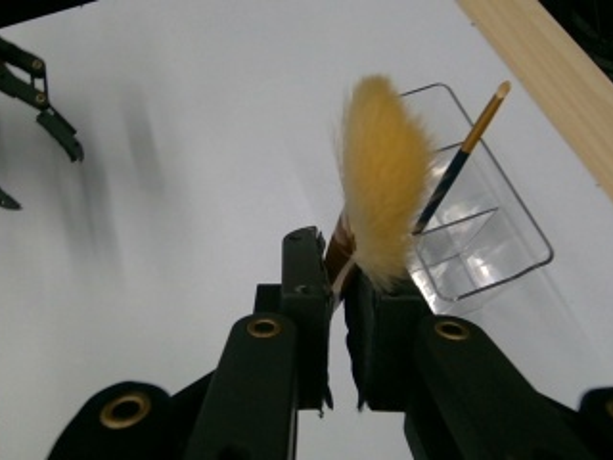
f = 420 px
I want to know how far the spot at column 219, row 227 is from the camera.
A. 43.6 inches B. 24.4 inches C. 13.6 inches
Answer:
C
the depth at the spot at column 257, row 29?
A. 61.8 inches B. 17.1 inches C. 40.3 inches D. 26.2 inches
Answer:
B
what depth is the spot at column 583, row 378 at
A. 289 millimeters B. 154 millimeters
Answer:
A
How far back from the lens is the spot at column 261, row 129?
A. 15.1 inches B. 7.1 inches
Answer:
A
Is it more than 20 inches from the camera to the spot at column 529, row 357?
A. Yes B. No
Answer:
B
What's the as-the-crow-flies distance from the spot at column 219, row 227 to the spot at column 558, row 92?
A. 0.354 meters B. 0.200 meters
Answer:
A
